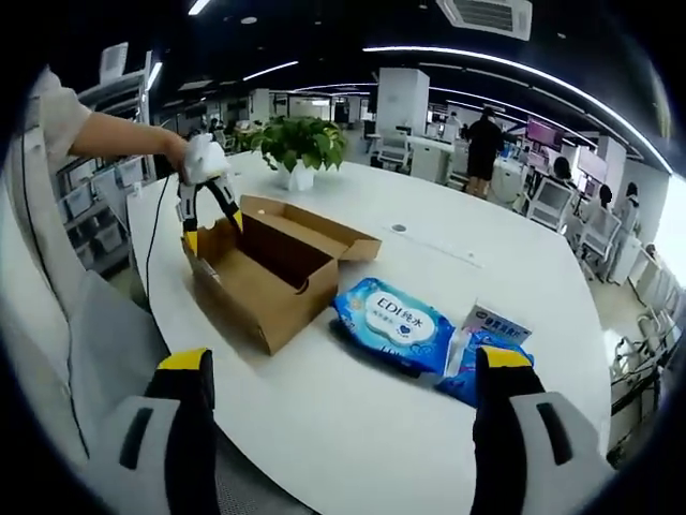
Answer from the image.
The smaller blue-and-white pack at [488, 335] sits 0.262 metres from the camera.
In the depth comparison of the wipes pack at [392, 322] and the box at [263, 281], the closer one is the wipes pack.
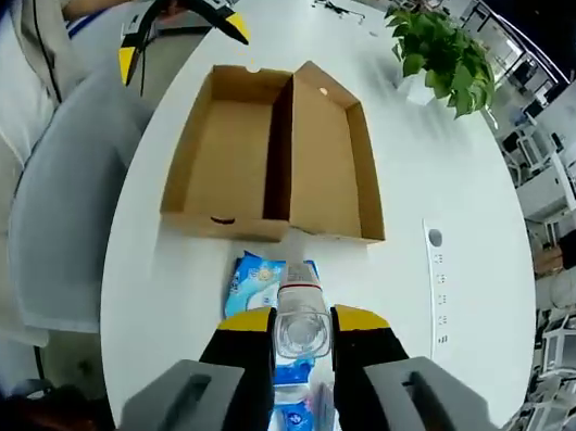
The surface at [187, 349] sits 0.259 metres from the camera.
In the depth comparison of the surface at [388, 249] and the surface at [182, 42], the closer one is the surface at [388, 249].
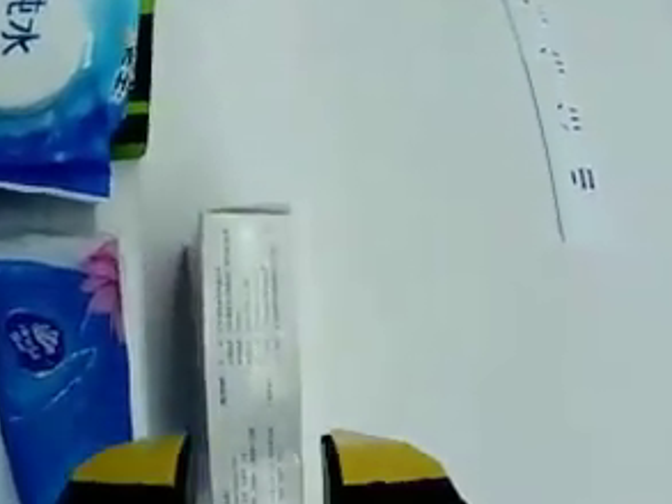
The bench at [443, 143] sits 0.244 metres from the camera.
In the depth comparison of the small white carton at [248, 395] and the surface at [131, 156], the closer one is the small white carton at [248, 395].
